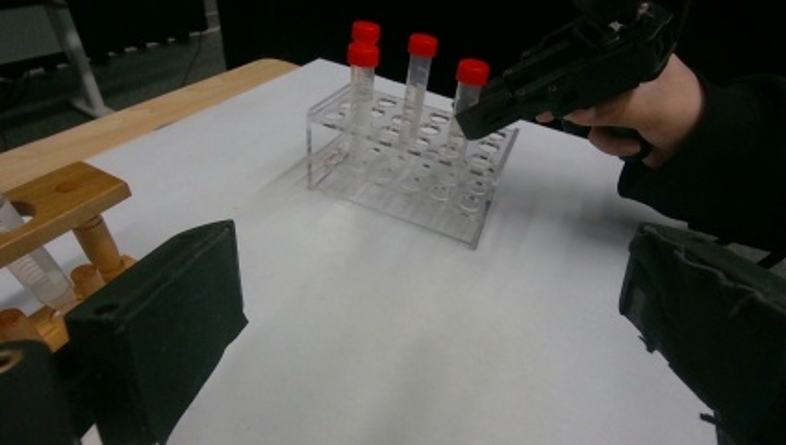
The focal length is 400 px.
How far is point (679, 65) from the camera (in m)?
0.268
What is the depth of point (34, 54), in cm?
135.0
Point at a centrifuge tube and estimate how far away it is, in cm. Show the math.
Location: (421, 47)
Endpoints: (411, 148), (423, 34)
Span in the image = sqrt((423 - 411)^2 + (148 - 34)^2) = 115 px
True span ≈ 8.8 cm
Depth = focal length * true span / span in the image = 400 * 8.8 / 115 = 30.6 cm
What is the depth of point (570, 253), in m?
0.329
